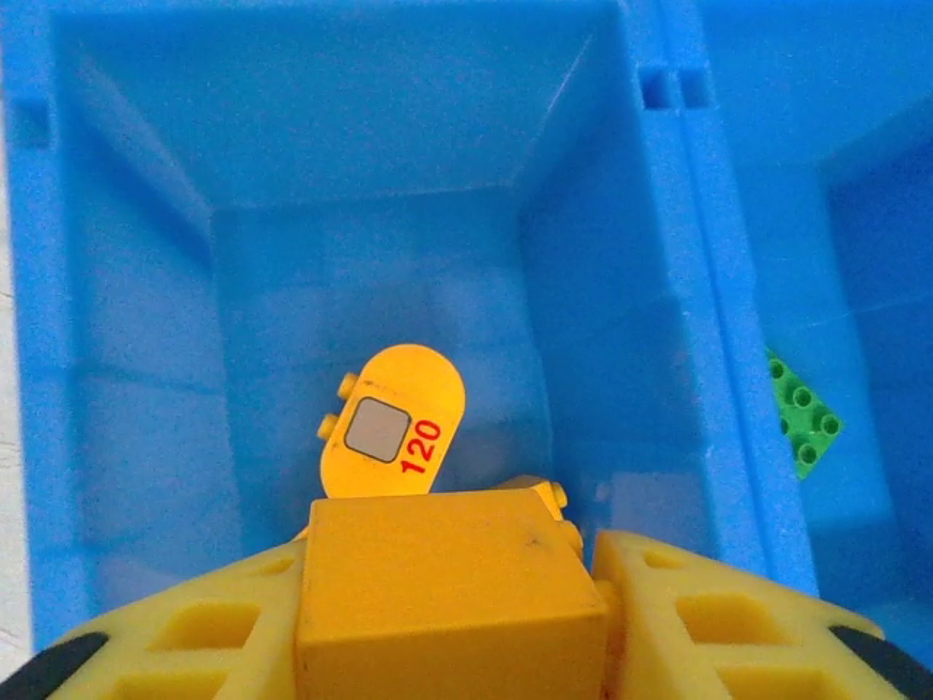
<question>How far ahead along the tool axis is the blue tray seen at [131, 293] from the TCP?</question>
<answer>Roughly 7.3 centimeters</answer>
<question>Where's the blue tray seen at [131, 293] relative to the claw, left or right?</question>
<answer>Left</answer>
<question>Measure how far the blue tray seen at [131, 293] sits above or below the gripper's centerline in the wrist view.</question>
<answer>2.1 centimeters up</answer>
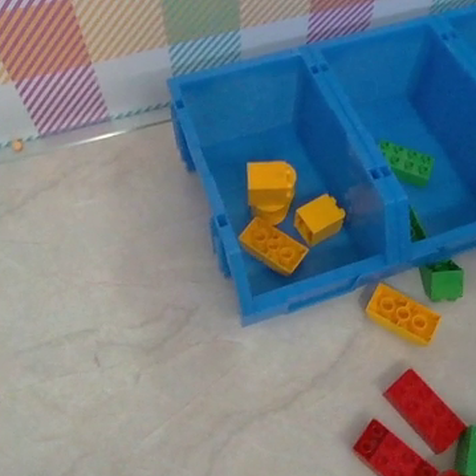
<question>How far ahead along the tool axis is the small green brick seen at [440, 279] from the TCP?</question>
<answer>Roughly 33.9 centimeters</answer>
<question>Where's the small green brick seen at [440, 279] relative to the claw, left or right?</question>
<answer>Right</answer>
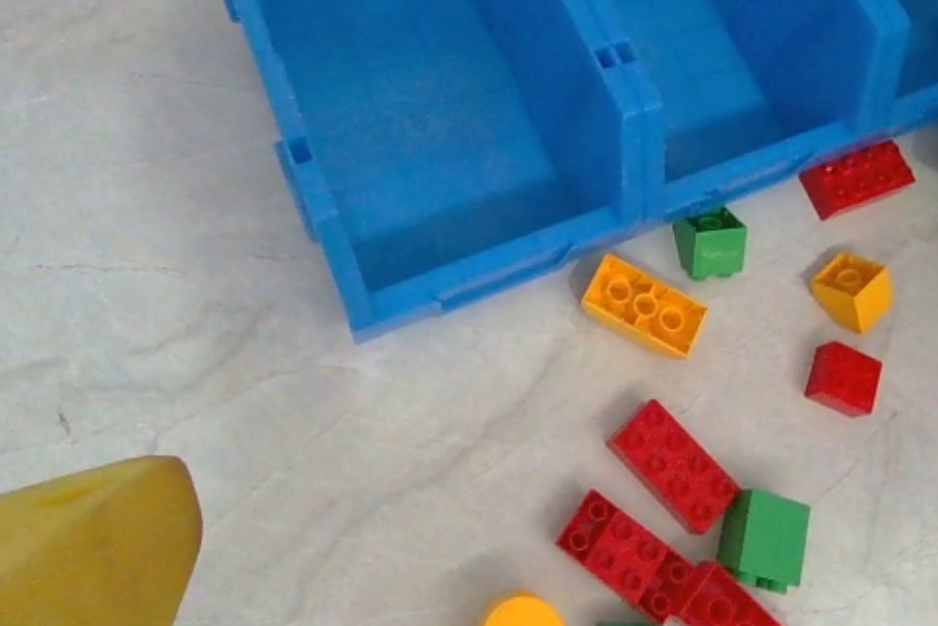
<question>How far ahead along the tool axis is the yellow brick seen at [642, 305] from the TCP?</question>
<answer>Roughly 28.5 centimeters</answer>
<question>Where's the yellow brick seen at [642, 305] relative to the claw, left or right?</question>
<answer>Right</answer>
